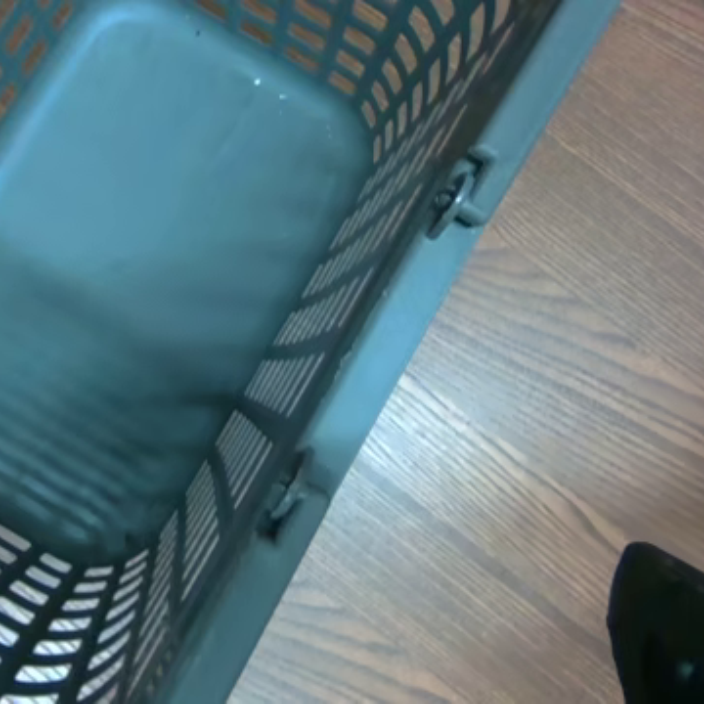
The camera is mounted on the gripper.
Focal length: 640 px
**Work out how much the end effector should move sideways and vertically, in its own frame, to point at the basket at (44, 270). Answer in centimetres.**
left by 15.4 centimetres and down by 6.8 centimetres

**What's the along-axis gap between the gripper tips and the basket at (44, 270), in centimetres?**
around 34.5 centimetres

